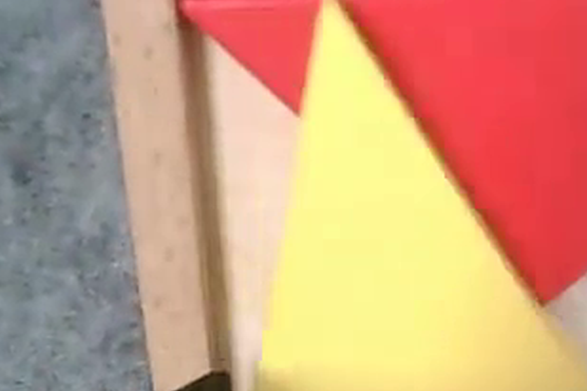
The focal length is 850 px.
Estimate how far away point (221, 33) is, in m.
0.113
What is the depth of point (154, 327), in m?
0.133
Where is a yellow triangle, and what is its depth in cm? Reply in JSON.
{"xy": [388, 325], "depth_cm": 12.7}
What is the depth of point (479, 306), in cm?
12.5
